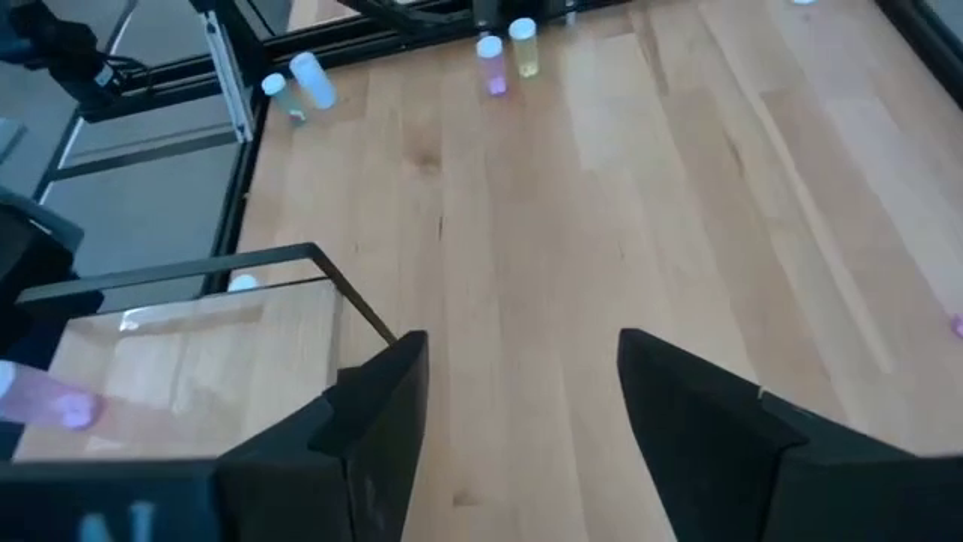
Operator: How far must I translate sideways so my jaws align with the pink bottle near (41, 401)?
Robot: 0.248 m to the left
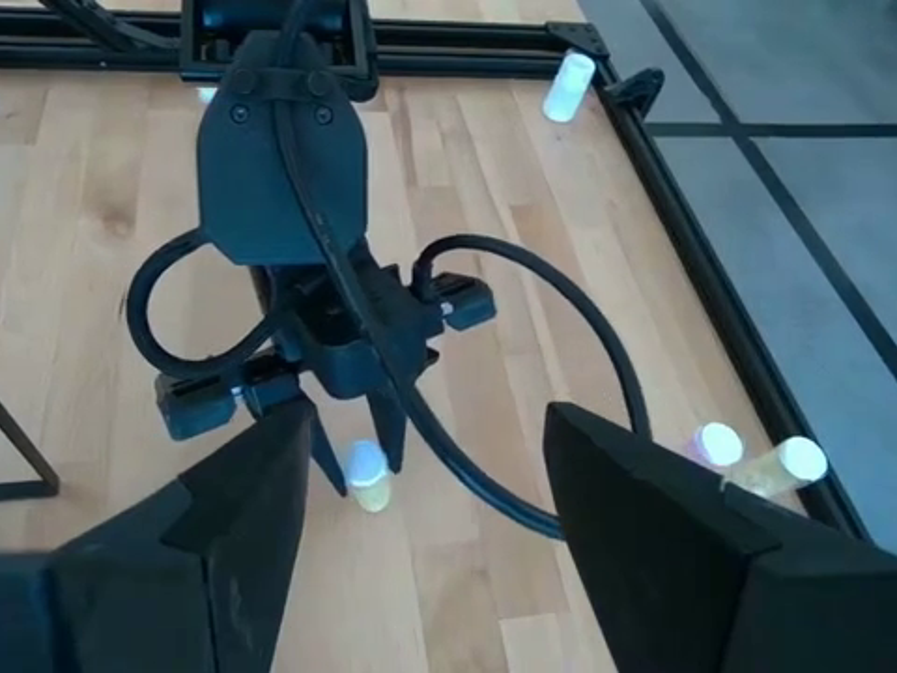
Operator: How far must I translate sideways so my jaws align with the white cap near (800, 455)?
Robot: 0.270 m to the right
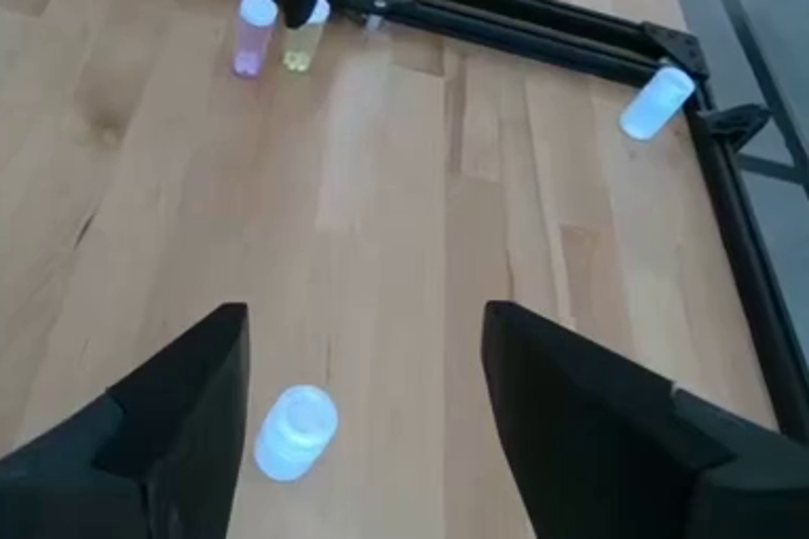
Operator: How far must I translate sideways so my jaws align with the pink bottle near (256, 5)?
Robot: 0.053 m to the left
